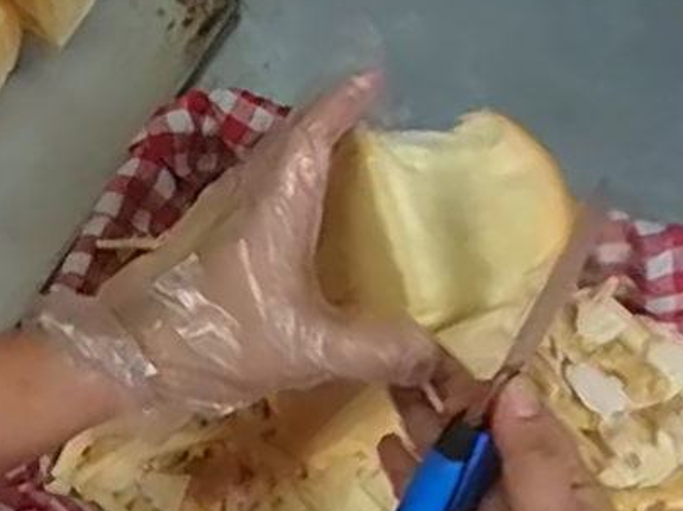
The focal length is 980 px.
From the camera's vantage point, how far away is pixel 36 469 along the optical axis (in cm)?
51.1

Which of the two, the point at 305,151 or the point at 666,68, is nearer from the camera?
the point at 305,151

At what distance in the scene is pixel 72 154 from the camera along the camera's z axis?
0.670 m

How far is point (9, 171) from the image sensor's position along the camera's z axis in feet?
2.172

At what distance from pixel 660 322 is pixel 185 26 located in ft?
1.224

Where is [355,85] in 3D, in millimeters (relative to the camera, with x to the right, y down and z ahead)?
(4, -68, 399)

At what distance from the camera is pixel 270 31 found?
2.388 feet

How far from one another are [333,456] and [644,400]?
0.593 feet

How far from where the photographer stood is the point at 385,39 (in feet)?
2.423

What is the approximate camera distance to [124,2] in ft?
2.312

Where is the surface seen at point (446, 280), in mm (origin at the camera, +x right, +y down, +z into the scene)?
(40, 10, 396)

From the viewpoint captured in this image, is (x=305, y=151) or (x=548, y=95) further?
(x=548, y=95)

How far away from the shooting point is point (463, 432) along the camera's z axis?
364mm

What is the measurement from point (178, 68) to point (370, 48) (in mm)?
144

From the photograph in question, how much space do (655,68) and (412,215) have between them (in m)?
0.393

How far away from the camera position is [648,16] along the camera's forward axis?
2.446 feet

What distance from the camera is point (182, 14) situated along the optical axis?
702mm

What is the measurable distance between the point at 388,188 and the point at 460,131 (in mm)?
52

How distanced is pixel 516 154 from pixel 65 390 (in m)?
0.208

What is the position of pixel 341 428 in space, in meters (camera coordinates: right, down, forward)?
(-0.001, 0.099, 0.563)
